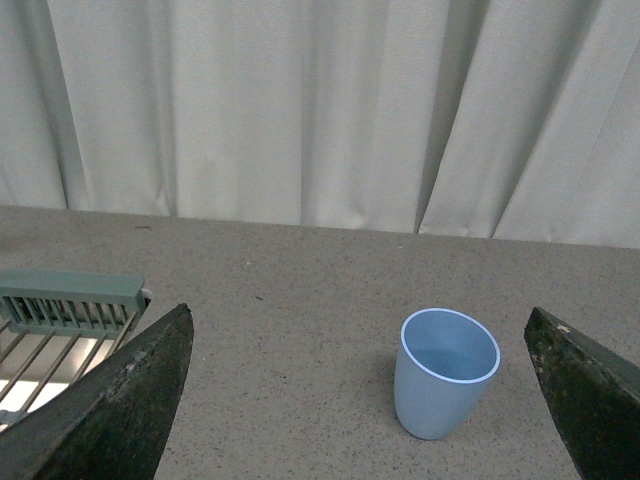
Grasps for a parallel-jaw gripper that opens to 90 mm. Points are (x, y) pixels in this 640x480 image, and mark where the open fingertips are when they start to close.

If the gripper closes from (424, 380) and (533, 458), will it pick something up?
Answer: No

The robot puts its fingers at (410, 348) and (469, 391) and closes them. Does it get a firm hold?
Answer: No

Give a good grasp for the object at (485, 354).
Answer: [[392, 341], [497, 386]]

